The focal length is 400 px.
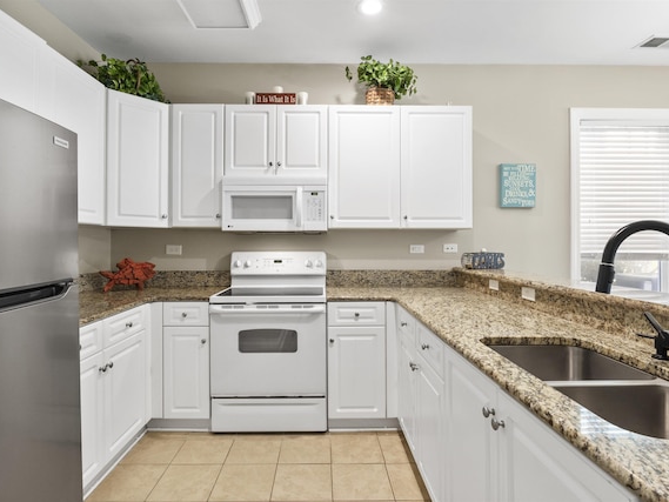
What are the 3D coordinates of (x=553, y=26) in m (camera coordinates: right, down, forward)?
(1.48, -1.52, 2.73)

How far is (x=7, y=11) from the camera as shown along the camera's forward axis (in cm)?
209

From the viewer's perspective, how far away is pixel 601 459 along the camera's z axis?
0.66 metres

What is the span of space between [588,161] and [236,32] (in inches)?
117

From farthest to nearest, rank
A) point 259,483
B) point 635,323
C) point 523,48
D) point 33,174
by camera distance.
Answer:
point 523,48
point 259,483
point 635,323
point 33,174

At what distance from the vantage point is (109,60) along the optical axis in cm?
258

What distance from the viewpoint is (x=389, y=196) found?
2.91 meters

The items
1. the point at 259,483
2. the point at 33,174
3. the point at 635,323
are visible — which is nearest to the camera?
the point at 33,174

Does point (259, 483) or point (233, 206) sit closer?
point (259, 483)

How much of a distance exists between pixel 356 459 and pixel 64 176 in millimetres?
2029

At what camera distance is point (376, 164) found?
289 centimetres

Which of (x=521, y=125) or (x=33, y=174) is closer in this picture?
(x=33, y=174)

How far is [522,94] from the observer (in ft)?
10.8

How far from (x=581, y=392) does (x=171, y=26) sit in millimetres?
3005

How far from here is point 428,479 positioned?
1791 mm

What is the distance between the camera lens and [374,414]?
259 centimetres

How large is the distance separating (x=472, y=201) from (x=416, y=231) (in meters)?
0.47

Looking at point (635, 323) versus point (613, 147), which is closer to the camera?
point (635, 323)

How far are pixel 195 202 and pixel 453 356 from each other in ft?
7.00

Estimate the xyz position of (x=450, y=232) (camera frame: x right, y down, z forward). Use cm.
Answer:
(95, -15, 328)

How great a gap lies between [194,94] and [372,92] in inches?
56.3

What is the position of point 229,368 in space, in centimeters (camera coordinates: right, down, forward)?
(-68, 76, 254)

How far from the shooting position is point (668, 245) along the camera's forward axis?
3383 millimetres
